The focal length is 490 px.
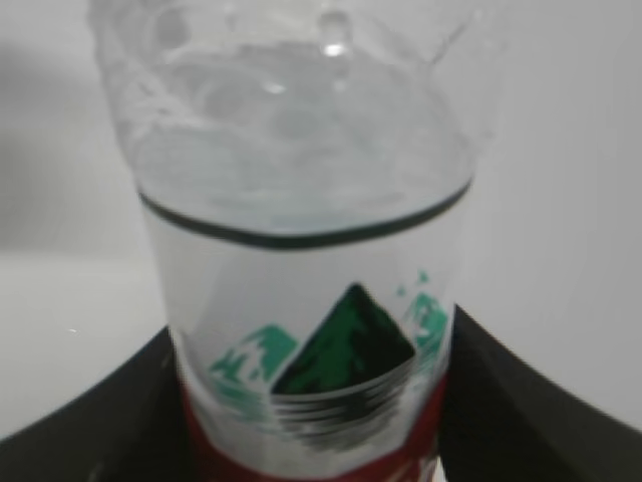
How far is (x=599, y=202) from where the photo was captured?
0.28 meters

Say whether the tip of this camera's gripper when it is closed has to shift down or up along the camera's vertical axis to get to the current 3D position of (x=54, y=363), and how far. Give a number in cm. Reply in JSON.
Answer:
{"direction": "down", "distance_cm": 2.6}

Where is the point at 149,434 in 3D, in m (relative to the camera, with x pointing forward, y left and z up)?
(0.073, 0.025, -0.031)

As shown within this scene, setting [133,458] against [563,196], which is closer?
[133,458]

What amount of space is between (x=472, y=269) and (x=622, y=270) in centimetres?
8.9

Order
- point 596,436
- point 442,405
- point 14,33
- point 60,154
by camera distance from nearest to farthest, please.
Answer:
point 596,436 → point 442,405 → point 60,154 → point 14,33

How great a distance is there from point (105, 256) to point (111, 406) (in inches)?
6.58

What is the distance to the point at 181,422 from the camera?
0.292 ft

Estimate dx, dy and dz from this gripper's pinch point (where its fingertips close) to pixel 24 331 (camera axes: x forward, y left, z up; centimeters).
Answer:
(6.4, 11.0, -1.5)

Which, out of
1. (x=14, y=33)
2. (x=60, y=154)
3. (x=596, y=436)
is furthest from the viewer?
(x=14, y=33)

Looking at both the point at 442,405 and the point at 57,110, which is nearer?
the point at 442,405

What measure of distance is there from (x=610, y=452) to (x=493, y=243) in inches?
10.78

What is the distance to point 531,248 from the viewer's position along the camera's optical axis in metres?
0.30

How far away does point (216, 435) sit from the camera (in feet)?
0.25

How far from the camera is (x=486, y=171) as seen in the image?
0.33 meters

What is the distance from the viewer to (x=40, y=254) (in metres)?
0.21

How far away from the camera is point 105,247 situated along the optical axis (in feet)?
0.75

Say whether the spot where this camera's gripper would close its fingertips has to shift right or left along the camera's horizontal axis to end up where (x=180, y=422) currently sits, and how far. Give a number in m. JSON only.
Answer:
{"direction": "left", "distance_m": 0.024}

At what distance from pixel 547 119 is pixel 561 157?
26 mm

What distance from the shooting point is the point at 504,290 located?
0.31 meters

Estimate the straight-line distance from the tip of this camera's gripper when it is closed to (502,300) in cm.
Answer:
22.6

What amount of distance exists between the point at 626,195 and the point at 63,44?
344 mm

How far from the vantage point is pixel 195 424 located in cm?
9.5

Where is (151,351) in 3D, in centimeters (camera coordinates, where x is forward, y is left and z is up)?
(9.0, 3.1, -2.4)

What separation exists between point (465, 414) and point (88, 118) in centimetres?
26.5

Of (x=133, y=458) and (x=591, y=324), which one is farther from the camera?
(x=591, y=324)

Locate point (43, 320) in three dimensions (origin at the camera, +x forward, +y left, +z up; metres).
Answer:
(0.191, 0.108, -0.038)
